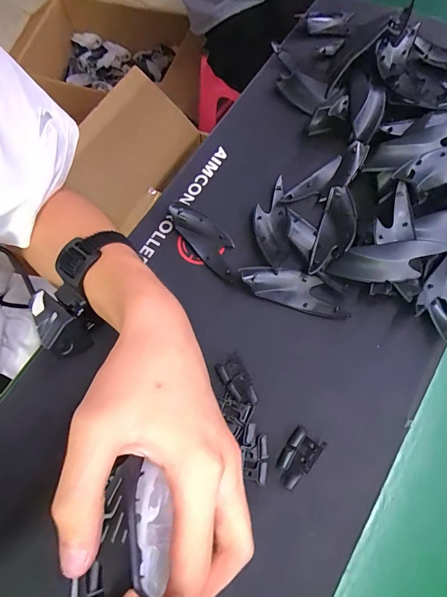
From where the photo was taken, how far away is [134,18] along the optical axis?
4.220 feet

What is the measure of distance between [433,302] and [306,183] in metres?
0.165

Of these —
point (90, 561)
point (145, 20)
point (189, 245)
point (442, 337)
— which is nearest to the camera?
point (90, 561)

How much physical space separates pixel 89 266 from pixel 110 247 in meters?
0.022

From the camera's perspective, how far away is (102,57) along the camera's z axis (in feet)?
4.380

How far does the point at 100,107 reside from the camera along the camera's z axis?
2.686 ft

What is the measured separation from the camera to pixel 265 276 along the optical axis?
0.324m

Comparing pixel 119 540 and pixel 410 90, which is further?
pixel 410 90

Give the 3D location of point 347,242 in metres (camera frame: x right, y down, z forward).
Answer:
(0.111, -0.050, 0.319)

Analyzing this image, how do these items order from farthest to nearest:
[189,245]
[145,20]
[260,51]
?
[145,20] > [260,51] > [189,245]

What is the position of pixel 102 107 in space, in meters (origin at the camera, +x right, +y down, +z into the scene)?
(-0.278, -0.439, 0.817)

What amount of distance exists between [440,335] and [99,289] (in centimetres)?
27.1

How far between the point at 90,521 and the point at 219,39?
2.745 feet

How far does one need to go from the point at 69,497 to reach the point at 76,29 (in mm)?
1669

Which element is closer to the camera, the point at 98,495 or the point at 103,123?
the point at 98,495

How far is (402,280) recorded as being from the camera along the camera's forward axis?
0.997 ft

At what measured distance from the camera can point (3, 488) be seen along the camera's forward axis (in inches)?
11.47

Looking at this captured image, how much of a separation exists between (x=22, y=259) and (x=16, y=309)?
0.110 m

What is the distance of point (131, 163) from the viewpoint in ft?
2.846

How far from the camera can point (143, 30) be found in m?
1.290

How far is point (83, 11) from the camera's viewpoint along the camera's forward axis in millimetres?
1313

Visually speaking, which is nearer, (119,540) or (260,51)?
(119,540)

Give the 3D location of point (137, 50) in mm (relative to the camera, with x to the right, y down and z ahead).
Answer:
(-315, -911, 1307)
